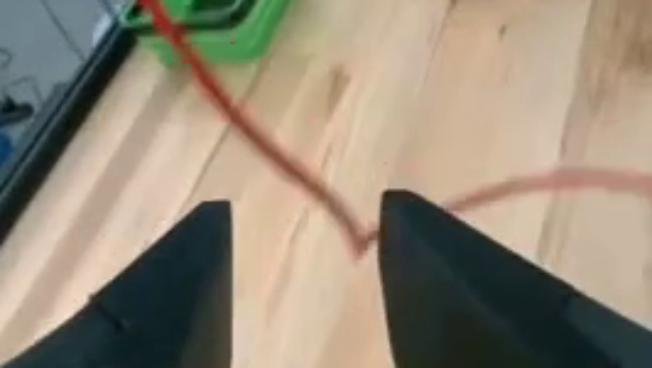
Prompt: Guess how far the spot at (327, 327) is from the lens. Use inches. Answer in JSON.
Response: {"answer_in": 16}

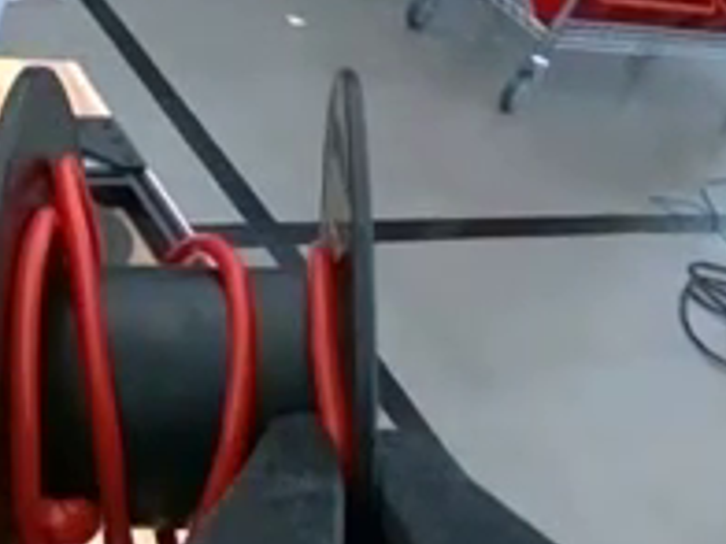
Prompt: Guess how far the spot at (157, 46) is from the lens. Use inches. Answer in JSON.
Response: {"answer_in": 108}

